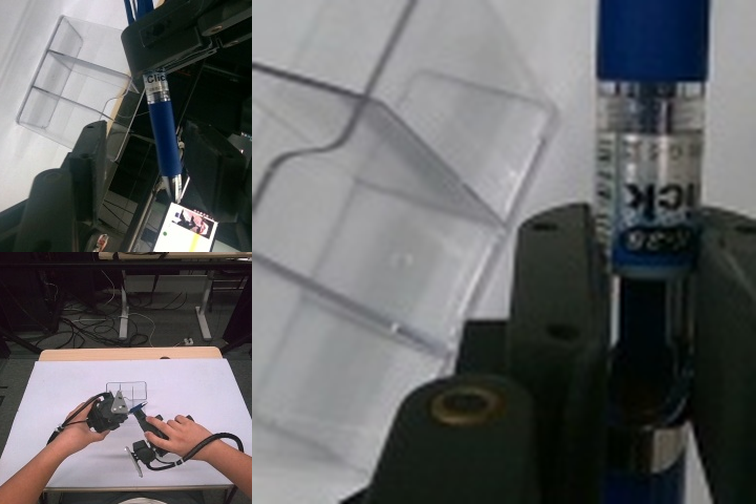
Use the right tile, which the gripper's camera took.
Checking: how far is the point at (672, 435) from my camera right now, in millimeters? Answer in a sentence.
From where the picture was taken, the point at (672, 435) is about 102mm away.
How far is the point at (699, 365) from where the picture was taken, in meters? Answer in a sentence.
Measured from the camera, the point at (699, 365) is 0.098m away.
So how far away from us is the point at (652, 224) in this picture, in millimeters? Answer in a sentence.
The distance from the camera to the point at (652, 224) is 99mm.
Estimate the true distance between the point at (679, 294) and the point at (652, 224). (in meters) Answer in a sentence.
A string stretched from the point at (679, 294) to the point at (652, 224) would measure 0.009m.
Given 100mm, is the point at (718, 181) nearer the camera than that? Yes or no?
No.
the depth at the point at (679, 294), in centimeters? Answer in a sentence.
The z-distance from the camera to the point at (679, 294) is 10.0cm.
